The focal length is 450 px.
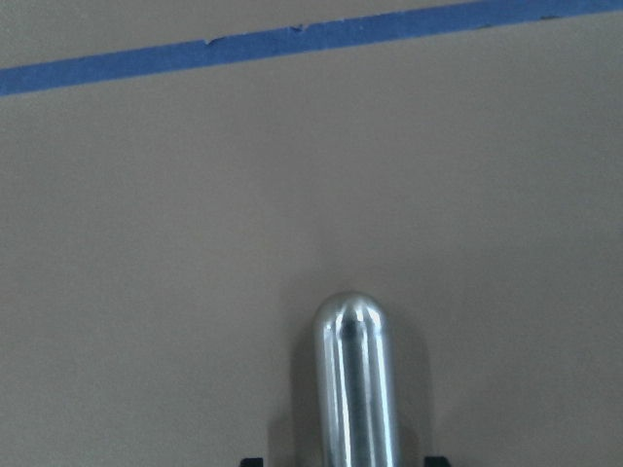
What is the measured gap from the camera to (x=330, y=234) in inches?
6.25

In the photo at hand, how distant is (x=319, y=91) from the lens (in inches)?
6.28

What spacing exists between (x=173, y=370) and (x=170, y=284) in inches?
1.19

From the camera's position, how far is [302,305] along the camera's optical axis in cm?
15.9

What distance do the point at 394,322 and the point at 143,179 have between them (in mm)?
102

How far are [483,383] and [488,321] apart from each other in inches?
0.85

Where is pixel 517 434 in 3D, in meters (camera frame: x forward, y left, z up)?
(0.156, -0.071, -0.069)

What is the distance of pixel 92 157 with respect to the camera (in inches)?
6.34

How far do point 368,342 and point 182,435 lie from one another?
0.075 meters

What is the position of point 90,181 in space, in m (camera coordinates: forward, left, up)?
(0.161, 0.079, 0.019)

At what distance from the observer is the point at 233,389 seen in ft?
0.521

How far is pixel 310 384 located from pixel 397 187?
0.076m

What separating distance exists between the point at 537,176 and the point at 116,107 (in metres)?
0.150

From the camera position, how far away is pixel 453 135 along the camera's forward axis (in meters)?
0.158

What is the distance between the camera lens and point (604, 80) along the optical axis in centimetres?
15.8

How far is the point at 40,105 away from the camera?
0.162 m

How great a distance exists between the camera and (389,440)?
0.470ft

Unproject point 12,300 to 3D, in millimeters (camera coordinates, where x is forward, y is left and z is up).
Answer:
(161, 107, -23)
